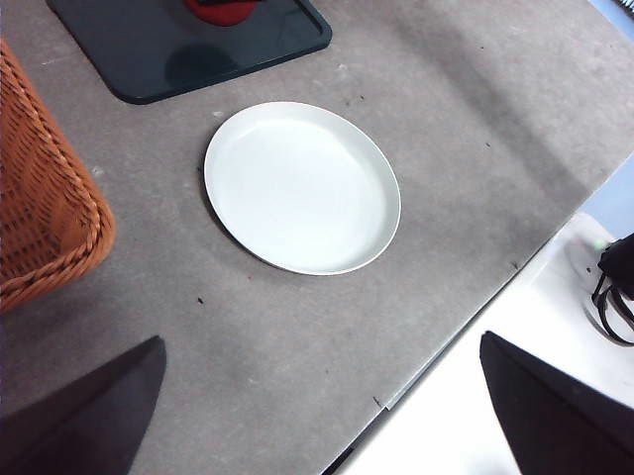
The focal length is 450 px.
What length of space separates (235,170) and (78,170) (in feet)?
0.46

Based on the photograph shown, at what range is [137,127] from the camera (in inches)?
15.69

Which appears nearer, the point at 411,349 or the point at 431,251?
the point at 411,349

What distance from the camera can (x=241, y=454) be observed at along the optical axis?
31.0cm

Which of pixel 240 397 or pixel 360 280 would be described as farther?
pixel 360 280

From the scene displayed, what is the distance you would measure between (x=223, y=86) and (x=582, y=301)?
0.44m

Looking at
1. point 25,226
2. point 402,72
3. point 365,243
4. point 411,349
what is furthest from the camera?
point 402,72

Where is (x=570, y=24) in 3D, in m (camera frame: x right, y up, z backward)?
(0.424, 0.370, -0.778)

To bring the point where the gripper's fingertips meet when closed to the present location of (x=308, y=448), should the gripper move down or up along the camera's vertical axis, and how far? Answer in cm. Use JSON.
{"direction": "down", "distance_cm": 12.3}

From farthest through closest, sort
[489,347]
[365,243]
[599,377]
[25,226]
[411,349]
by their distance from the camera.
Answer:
[599,377] > [365,243] > [411,349] > [25,226] > [489,347]

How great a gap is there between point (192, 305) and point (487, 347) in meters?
0.27

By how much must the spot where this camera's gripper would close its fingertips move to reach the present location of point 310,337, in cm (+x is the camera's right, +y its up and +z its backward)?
(-1.2, -5.2, -24.1)

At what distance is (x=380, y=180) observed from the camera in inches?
17.87

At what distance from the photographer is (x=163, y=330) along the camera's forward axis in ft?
1.08

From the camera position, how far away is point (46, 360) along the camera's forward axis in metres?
0.30

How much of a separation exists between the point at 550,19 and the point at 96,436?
894 mm

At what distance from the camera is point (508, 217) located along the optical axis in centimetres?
50.7

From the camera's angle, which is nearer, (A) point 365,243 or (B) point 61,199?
(B) point 61,199

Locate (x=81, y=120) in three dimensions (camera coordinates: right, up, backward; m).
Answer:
(-0.205, 0.100, -0.383)

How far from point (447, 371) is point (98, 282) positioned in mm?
290

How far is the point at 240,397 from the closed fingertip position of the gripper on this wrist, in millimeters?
229

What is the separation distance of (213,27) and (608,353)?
0.53 metres

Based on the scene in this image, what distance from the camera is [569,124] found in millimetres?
633

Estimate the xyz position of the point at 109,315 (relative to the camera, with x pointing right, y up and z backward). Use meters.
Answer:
(-0.153, -0.055, -0.322)

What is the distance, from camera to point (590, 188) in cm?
58.1

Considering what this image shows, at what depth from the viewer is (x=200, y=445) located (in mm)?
304

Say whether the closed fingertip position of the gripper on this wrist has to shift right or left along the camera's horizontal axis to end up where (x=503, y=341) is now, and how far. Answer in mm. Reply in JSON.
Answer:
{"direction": "right", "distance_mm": 44}
